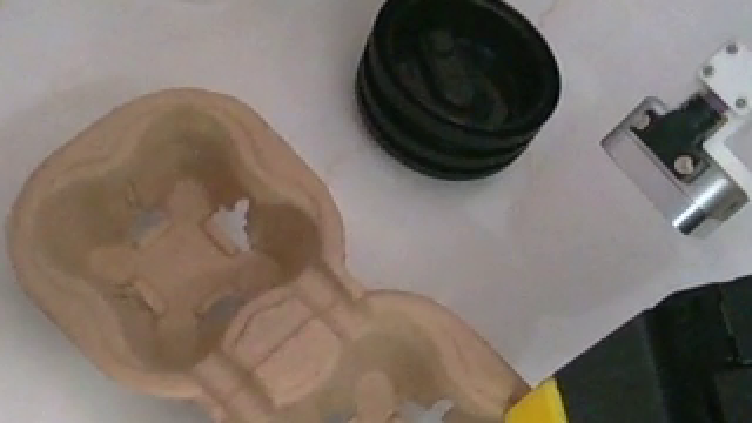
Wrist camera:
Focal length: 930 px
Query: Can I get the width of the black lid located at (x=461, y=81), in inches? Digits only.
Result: 3.3
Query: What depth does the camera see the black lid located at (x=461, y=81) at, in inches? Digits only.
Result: 16.8
